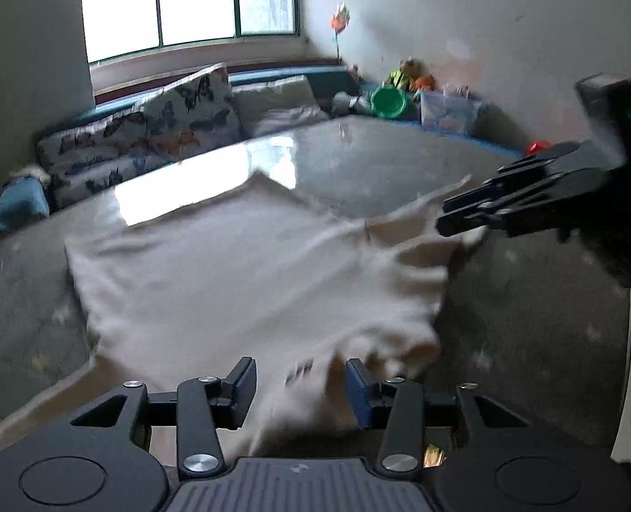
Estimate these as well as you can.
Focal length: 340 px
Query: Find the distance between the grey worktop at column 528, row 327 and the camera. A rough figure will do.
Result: The depth is 24 centimetres.
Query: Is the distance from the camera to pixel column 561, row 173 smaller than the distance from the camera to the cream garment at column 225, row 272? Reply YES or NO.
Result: YES
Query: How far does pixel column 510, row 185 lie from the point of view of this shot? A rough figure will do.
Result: About 26 centimetres.
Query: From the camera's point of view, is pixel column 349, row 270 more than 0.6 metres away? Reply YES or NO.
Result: NO
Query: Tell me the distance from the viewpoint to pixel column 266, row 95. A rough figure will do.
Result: About 197 centimetres.
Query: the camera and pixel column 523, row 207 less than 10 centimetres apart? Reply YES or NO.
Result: NO
